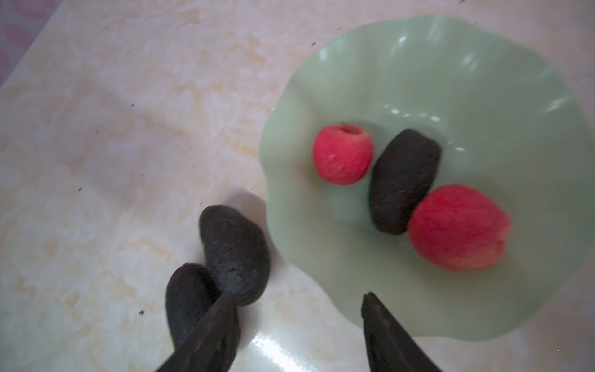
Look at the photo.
(1) How far are the gripper fingertips from the pale green fruit bowl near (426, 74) (centimeters)? Just the number.
Solution: 20.8
(2) Hey, is the dark avocado near (406, 167) within 32cm of your fingertips right now?
Solution: Yes.
(3) What lateral correction lines the TCP up with the red fruit near (459, 226) (centimeters)? Just the number. Count left as positive.
Solution: -11.0
(4) After a 9cm push forward along its pointing axis, is the end effector still shy of the red fruit near (459, 226)?
Solution: No.
